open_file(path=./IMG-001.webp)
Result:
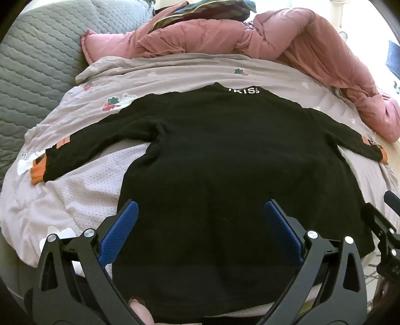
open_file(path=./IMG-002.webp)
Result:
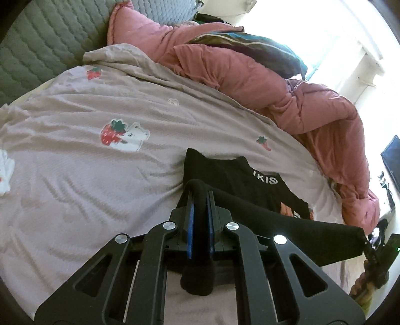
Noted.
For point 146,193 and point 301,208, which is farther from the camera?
Probably point 301,208.
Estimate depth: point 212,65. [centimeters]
I'd estimate 42.8 centimetres.
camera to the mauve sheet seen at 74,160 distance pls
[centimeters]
Approximately 19.2 centimetres.
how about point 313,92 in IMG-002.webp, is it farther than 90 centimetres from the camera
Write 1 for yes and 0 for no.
0
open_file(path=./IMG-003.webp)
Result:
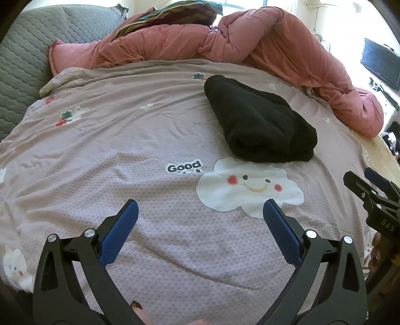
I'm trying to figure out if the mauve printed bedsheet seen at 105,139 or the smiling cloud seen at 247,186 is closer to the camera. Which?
the smiling cloud
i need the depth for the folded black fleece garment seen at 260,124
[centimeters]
Roughly 20.7 centimetres from the viewpoint.
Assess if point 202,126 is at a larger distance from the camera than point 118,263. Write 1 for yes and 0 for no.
1
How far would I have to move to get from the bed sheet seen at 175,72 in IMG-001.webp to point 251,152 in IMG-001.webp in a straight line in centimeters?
roughly 41.7 centimetres
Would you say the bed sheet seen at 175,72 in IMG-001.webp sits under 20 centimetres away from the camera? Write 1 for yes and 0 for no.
0
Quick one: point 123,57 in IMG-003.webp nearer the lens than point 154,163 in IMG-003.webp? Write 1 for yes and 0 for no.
0
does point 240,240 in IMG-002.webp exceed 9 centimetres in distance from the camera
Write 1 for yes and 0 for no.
0
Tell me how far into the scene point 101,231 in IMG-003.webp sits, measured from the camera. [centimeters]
Roughly 6.6 centimetres.
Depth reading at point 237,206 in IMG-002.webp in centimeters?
About 13.3 centimetres from the camera.
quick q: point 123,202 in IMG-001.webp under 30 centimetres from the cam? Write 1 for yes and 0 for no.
1
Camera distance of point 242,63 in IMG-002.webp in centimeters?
The camera is 46.4 centimetres from point 242,63 in IMG-002.webp.
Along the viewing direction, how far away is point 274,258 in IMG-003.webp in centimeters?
Approximately 12.5 centimetres.
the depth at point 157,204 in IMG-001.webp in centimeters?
16.1 centimetres.
